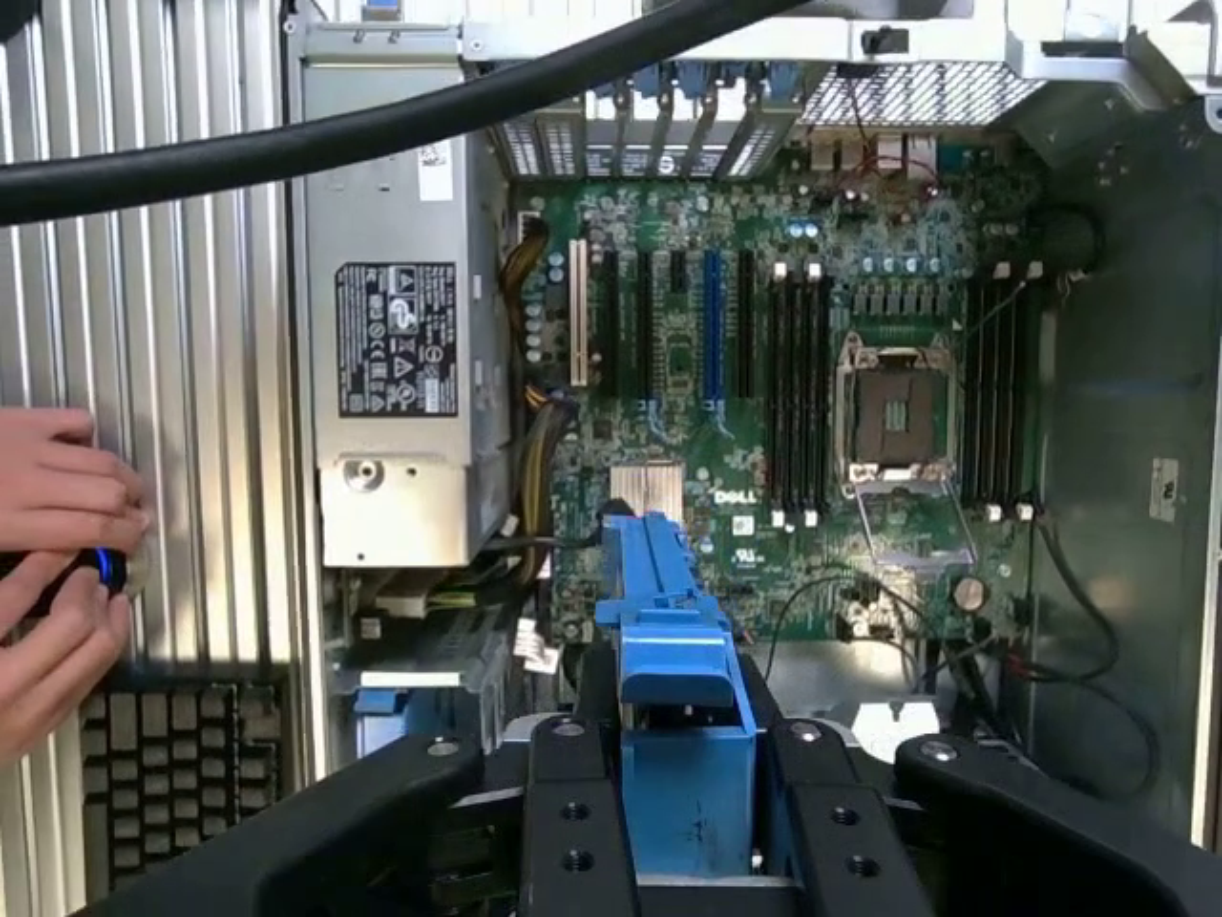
1. The motherboard or the black label: which one is nearer the camera?
Options: the motherboard | the black label
the black label
2. How far should the jaws open to grab the black label?
Options: 8 centimeters | 3 centimeters | 5 centimeters
5 centimeters
